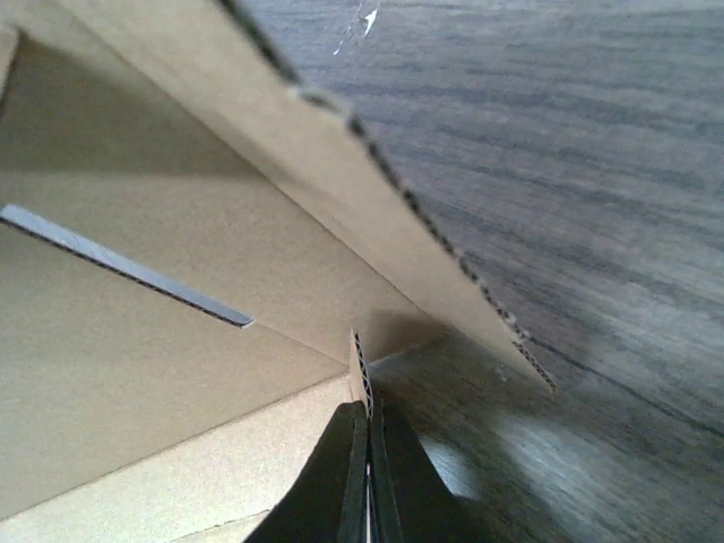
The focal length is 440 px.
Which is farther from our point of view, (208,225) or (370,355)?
(370,355)

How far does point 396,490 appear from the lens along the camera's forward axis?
6.1cm

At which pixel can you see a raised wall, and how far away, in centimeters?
(137, 341), 9.3 centimeters

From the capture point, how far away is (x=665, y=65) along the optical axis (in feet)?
0.35

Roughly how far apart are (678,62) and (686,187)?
3.3 cm

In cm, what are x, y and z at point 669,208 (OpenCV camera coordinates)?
(6.9, -1.4, 9.8)

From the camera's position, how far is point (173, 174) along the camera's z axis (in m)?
0.07

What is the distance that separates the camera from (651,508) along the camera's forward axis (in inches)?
3.34

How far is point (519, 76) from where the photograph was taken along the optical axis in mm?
129

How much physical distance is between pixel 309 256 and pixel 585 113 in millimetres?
85

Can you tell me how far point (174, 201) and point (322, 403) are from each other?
77 mm

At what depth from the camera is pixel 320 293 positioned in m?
0.09

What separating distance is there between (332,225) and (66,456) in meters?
0.12

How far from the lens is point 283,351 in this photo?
0.11 meters

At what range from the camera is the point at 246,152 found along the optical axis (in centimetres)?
6.4

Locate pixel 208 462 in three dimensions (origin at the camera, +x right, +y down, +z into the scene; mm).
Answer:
(-47, 59, 137)

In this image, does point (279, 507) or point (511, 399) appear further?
point (511, 399)

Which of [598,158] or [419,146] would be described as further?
[419,146]
